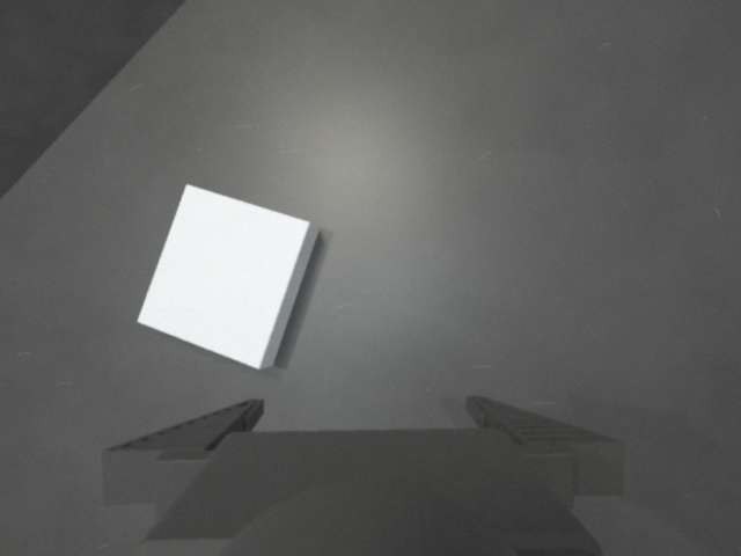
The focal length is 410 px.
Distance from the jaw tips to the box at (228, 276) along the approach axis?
13.7 cm
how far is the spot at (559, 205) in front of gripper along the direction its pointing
12.8 cm
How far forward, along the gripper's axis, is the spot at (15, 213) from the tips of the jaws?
20.8 cm
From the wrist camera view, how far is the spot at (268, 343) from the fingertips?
14.4 cm
